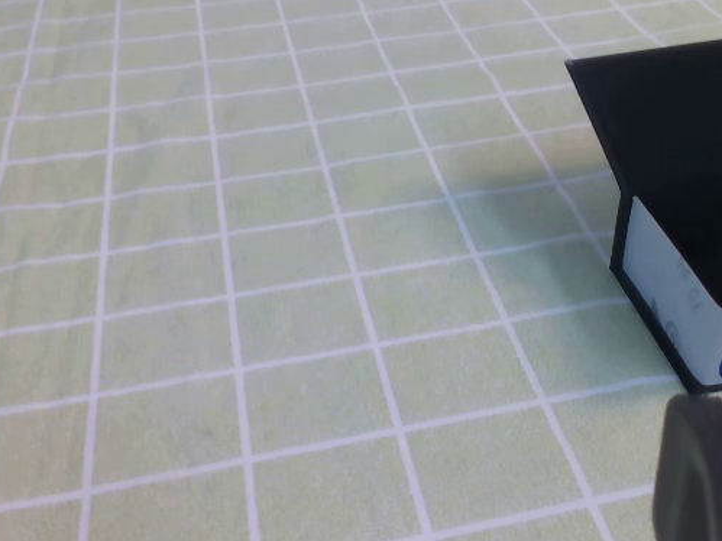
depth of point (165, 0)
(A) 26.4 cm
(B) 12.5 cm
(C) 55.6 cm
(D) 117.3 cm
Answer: C
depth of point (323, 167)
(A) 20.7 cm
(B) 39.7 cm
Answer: B
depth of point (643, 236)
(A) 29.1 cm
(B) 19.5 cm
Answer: A
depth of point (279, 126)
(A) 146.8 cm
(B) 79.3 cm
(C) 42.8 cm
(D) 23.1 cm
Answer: C
